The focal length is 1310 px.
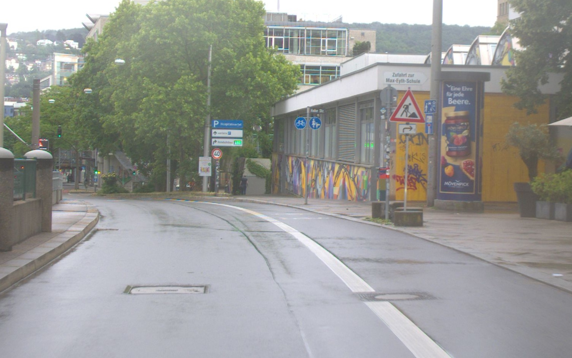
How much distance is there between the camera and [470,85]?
38.9 m

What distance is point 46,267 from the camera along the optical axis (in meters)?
16.8

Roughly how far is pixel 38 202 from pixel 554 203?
50.3ft

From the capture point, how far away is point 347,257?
1914 cm

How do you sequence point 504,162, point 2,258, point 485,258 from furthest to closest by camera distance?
point 504,162 > point 485,258 > point 2,258

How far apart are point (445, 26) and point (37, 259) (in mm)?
26189

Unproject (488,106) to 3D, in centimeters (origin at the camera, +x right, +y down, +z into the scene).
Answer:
(604, -215, 3908)

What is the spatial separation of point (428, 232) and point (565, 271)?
864cm

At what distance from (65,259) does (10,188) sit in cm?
151

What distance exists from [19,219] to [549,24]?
79.2 ft

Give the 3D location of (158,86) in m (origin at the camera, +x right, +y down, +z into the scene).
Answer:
(-7.72, -5.58, 79.31)

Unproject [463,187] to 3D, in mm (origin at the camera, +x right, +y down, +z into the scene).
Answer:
(5297, 248, 39149)

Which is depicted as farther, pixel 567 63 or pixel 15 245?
pixel 567 63

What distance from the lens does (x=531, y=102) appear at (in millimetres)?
39320

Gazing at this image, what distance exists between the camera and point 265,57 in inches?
3127

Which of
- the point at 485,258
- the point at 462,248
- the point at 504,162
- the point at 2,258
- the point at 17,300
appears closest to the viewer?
the point at 17,300

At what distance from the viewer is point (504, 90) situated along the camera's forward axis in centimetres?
4343

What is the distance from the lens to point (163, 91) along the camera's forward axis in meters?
79.2

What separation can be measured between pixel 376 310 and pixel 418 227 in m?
13.7

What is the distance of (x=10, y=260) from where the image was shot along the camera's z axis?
1652cm

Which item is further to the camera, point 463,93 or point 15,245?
point 463,93

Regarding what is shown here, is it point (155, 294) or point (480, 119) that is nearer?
point (155, 294)

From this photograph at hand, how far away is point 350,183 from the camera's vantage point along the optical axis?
180 feet
